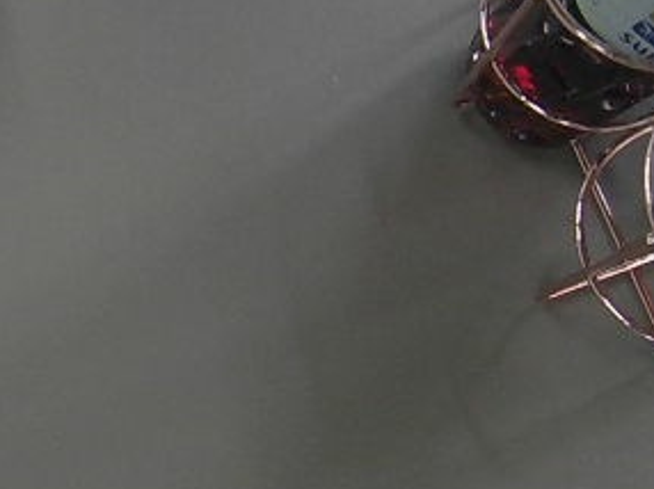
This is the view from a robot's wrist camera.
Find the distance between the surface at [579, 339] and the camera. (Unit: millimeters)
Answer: 444 millimeters.
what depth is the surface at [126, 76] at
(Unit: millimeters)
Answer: 440 millimeters.
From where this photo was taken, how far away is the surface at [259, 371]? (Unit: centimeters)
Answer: 42.2 centimeters.
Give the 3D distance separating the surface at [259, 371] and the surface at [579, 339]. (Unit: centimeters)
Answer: 12.9 centimeters.
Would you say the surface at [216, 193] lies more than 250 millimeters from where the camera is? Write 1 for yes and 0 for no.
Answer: 1
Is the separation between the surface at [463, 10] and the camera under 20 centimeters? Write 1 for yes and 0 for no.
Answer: 0
